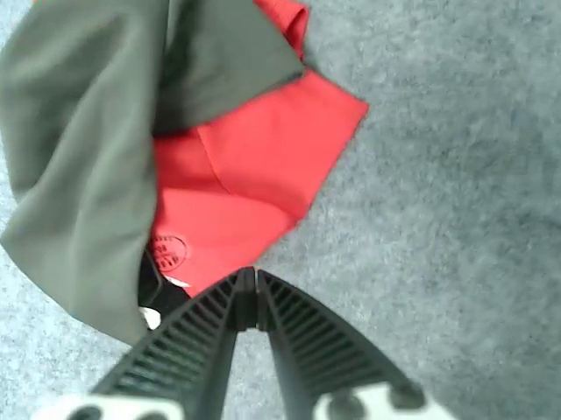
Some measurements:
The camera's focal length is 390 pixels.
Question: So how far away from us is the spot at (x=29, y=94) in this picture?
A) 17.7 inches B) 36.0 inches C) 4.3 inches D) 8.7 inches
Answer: D

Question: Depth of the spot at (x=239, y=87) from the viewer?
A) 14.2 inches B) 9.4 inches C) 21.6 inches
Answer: B

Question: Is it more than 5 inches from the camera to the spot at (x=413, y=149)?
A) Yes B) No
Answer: A

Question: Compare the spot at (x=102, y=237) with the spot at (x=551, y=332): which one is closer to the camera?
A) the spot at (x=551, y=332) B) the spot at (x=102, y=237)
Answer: B

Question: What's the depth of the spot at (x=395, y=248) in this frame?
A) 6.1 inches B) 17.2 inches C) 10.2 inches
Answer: C

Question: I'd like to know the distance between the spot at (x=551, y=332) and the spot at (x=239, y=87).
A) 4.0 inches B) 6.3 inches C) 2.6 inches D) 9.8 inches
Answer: D

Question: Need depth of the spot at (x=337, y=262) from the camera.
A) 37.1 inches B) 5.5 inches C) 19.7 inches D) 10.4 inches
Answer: D

